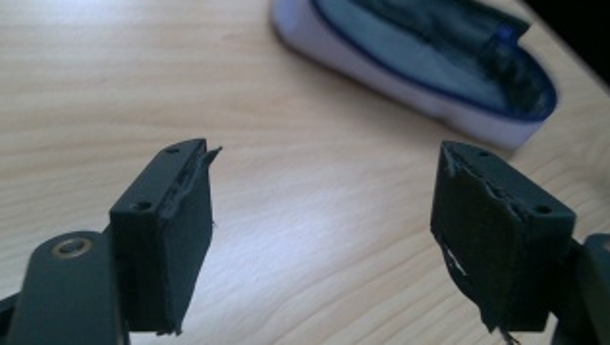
In the depth comparison of the spot at pixel column 82, row 8 and the spot at pixel column 290, row 66, the closer one is the spot at pixel column 82, row 8.
Taking depth into account, the spot at pixel column 82, row 8 and the spot at pixel column 80, row 45 are 1.2in apart.
Of the spot at pixel column 147, row 76 and the spot at pixel column 427, row 178, the one in front from the camera's view is the spot at pixel column 147, row 76.
The spot at pixel column 130, row 212 is at a depth of 2.9in.
